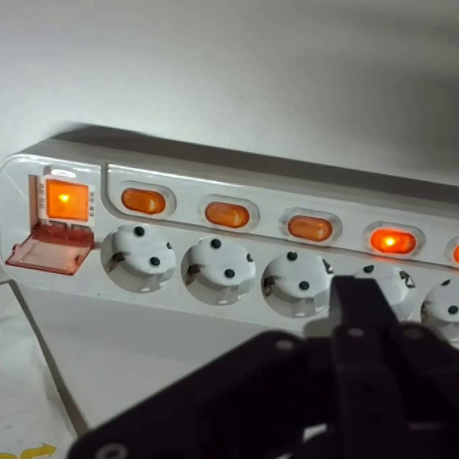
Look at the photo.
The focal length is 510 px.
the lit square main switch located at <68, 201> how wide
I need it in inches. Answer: The lit square main switch located at <68, 201>: about 1 inch.
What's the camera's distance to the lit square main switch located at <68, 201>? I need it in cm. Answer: Depth: 26 centimeters.
